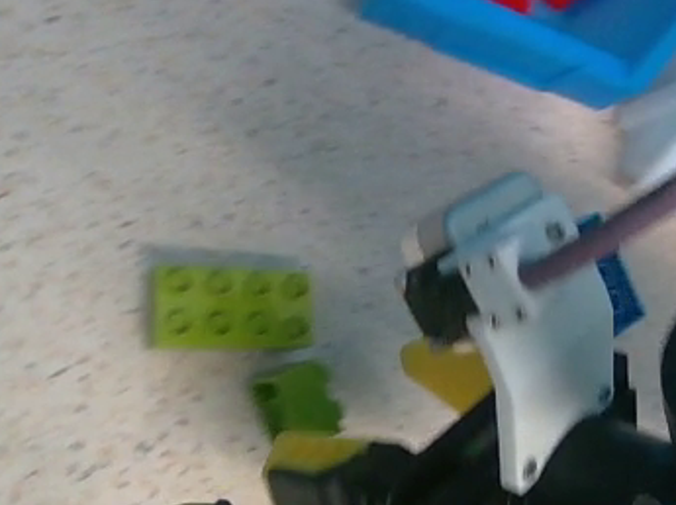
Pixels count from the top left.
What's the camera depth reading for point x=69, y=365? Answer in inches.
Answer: 11.8 in
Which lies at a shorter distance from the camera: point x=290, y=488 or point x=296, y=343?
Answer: Point x=290, y=488
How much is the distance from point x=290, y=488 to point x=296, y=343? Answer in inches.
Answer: 3.6 in
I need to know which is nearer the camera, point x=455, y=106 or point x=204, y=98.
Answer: Point x=204, y=98
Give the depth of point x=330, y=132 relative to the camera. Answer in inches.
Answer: 14.4 in
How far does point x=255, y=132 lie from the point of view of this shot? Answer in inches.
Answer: 13.7 in
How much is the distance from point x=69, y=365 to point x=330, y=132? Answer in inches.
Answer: 6.1 in
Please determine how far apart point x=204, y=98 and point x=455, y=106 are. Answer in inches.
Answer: 5.2 in
